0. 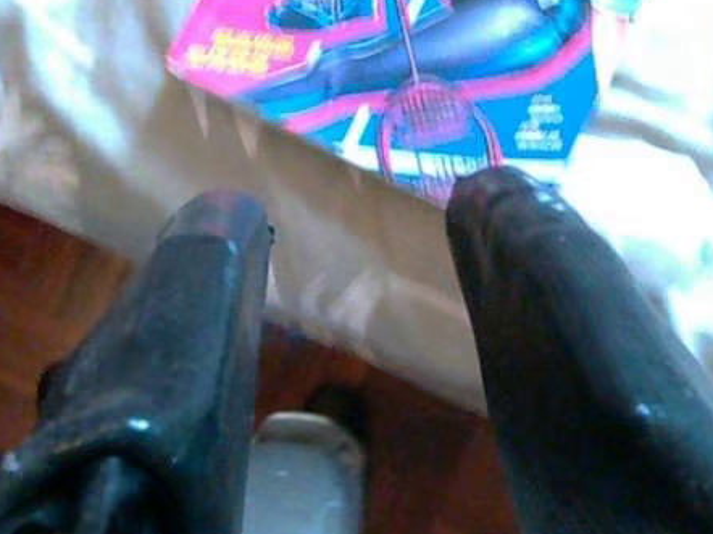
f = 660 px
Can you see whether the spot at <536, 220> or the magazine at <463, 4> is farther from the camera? the magazine at <463, 4>
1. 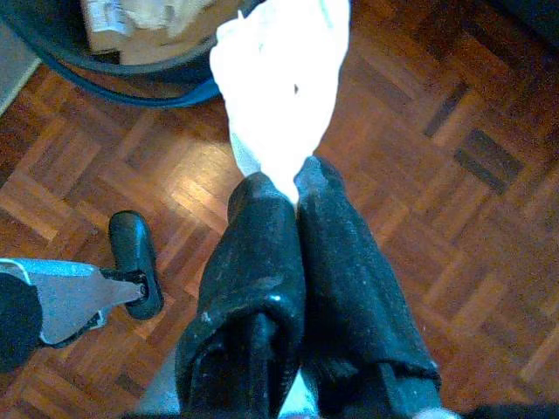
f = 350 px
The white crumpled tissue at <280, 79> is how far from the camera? 95 mm
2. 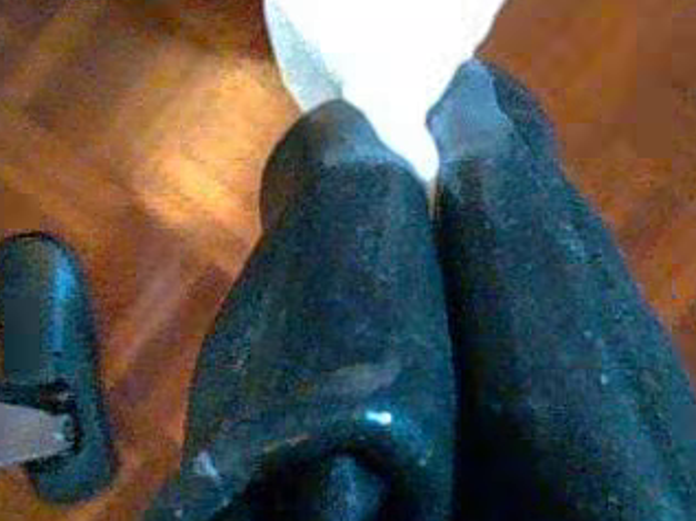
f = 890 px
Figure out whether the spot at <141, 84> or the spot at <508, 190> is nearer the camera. the spot at <508, 190>
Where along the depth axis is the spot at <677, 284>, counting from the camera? 645 mm
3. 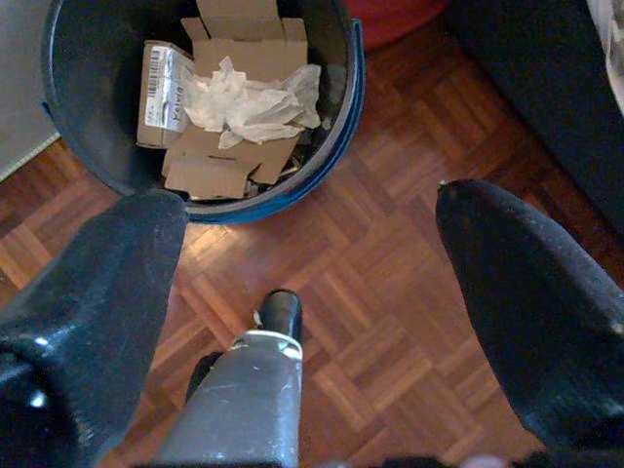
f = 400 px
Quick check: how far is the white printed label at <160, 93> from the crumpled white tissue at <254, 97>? 115 mm
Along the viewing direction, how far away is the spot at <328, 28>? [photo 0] 231 mm
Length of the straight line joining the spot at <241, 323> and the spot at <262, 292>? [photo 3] 60 mm
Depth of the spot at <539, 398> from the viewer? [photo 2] 56 mm
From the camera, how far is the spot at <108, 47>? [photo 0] 252 mm
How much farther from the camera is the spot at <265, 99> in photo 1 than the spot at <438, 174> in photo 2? 20 mm
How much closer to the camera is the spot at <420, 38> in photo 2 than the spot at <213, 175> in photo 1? 546 mm
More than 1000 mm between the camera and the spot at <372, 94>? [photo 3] no
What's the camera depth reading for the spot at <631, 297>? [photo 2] 64 mm
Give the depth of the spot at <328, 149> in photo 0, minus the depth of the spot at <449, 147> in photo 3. -415 mm
